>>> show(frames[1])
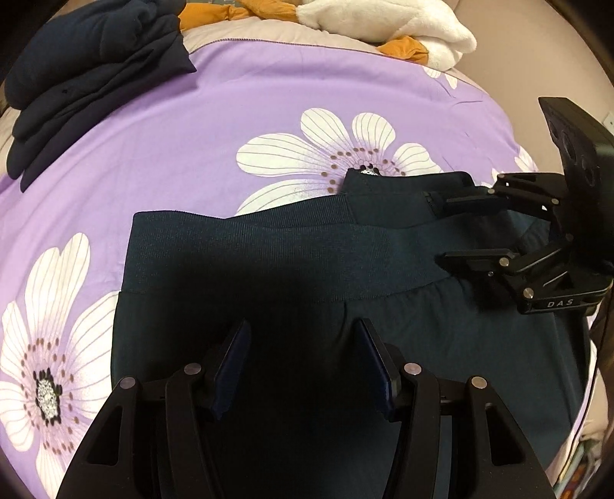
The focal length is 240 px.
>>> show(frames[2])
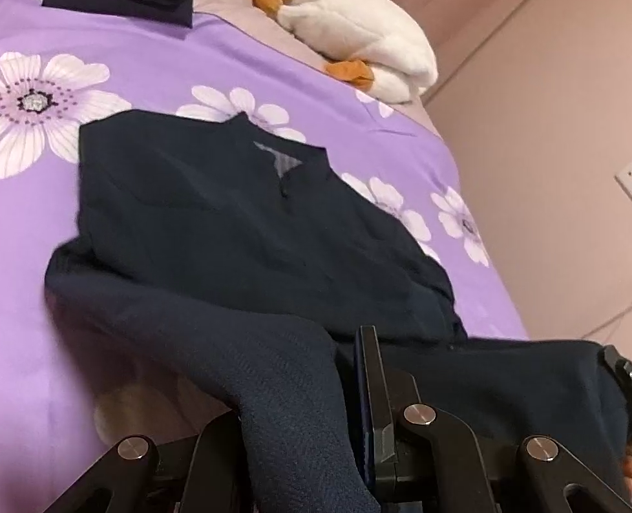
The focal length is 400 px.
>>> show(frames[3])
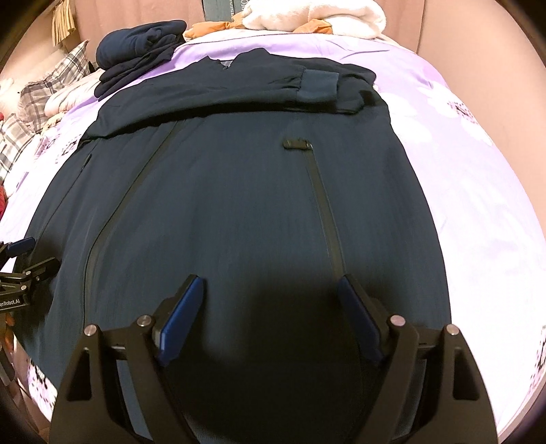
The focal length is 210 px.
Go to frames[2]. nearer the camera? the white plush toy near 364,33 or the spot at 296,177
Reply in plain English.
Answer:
The spot at 296,177 is closer.
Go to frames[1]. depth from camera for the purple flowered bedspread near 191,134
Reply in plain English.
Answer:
Around 18.8 centimeters.
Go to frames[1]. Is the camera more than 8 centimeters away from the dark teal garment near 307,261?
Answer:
Yep.
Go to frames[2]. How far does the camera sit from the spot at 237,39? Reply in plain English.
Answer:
Estimated at 67.7 centimeters.
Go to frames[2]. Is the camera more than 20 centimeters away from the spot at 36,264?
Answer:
Yep.
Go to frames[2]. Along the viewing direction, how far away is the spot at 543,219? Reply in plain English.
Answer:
Depth: 117.0 centimeters.
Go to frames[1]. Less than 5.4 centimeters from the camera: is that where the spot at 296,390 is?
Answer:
Nope.
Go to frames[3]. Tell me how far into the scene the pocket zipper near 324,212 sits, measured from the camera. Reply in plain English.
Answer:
That's 13.3 centimeters.
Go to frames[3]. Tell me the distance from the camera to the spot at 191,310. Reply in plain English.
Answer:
Estimated at 8.9 centimeters.
